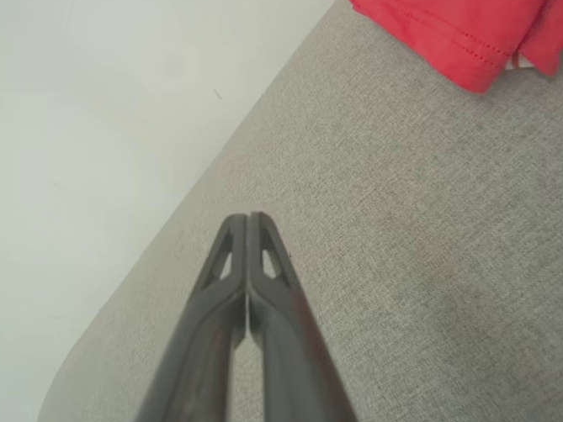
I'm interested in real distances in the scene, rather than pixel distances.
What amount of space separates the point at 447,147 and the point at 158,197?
517 mm

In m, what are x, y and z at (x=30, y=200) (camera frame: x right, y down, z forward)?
(-0.388, -0.017, 0.617)

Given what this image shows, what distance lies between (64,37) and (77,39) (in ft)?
0.054

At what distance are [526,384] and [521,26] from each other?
0.432 feet

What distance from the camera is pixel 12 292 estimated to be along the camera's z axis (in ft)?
2.310

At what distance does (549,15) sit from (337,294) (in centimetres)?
15.3

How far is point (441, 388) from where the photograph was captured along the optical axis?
0.158m

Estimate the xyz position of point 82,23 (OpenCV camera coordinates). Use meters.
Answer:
(-0.249, -0.233, 0.500)

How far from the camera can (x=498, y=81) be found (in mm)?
200

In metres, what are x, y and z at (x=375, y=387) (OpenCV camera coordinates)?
(0.040, 0.076, 0.179)

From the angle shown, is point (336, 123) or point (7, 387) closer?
point (336, 123)

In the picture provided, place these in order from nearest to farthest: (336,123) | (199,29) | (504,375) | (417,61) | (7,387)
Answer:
(504,375) < (417,61) < (336,123) < (199,29) < (7,387)

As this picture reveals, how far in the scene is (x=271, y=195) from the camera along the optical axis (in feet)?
1.094

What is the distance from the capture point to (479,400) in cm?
14.6

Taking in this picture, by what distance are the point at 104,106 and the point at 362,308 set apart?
1.618 ft

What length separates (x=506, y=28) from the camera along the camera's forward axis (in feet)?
0.539

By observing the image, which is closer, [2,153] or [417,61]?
[417,61]

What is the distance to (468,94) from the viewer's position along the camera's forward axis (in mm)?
212

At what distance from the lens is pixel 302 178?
0.308m

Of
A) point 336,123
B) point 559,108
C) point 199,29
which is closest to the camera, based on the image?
point 559,108

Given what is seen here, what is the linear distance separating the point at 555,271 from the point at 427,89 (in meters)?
0.131

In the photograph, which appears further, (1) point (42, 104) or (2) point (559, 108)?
(1) point (42, 104)

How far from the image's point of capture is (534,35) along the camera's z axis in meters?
0.164
